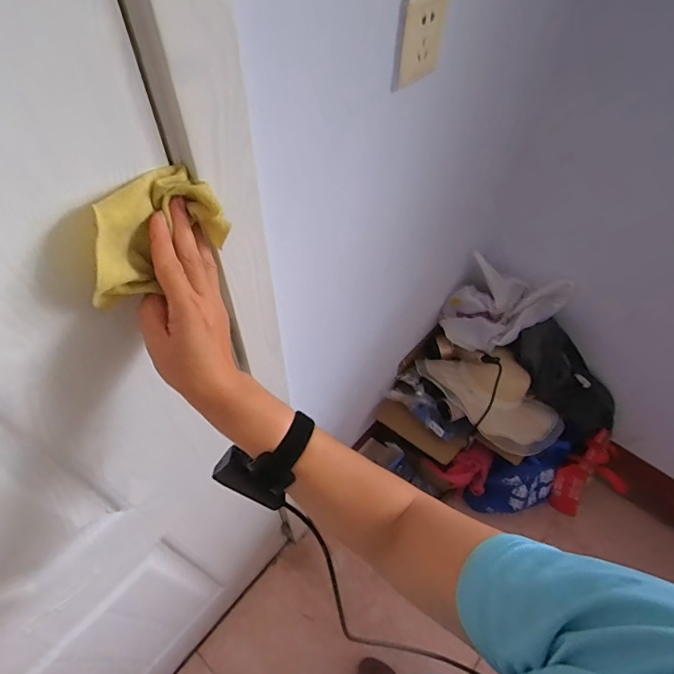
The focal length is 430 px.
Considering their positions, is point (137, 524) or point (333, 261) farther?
point (333, 261)

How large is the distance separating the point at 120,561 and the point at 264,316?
16.87 inches

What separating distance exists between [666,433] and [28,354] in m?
1.461

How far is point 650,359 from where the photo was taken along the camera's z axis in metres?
1.137

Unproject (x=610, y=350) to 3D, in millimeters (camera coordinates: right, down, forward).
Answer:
(776, 39, 1219)

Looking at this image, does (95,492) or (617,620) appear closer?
(617,620)

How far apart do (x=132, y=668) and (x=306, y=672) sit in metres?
0.462

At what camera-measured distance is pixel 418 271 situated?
1.227m

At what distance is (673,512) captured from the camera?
125.9 centimetres

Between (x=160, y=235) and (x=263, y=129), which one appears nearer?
(x=160, y=235)

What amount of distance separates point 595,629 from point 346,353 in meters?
1.126

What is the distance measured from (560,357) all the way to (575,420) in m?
0.204

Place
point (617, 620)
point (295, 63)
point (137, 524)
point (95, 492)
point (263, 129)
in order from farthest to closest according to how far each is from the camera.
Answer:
point (263, 129) > point (295, 63) > point (137, 524) > point (95, 492) > point (617, 620)

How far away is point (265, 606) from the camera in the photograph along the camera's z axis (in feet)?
3.917

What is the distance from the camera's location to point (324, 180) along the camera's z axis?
3.866ft

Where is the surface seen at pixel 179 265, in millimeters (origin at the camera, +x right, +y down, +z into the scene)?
(-125, -57, 341)

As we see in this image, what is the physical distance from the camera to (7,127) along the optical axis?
0.250 m

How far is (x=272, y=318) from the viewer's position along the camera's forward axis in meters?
0.547

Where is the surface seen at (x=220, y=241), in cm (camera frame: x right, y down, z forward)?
(-9.9, -8.1, 36.7)

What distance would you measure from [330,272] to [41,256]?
40.69 inches

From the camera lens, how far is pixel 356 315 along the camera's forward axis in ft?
4.293

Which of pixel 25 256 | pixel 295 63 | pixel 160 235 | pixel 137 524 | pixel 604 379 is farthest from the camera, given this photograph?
pixel 604 379

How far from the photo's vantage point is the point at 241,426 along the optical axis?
35.8 centimetres
